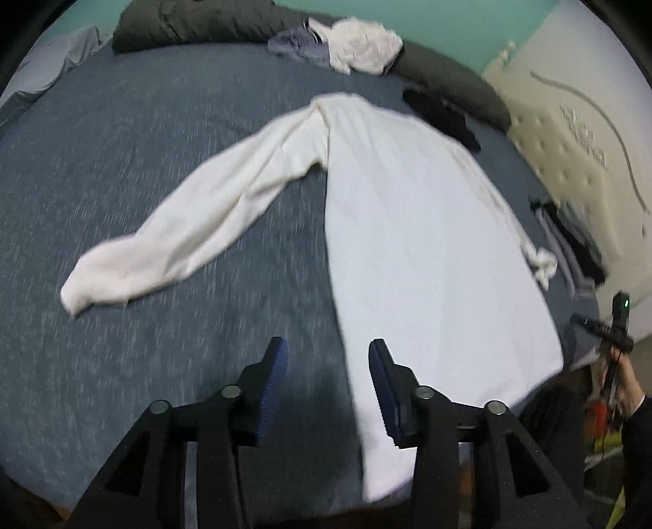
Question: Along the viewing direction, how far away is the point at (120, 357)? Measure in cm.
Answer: 15.4 cm

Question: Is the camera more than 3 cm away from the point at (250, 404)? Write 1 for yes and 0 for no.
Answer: 1

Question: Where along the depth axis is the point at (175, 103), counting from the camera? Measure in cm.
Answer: 29.8 cm

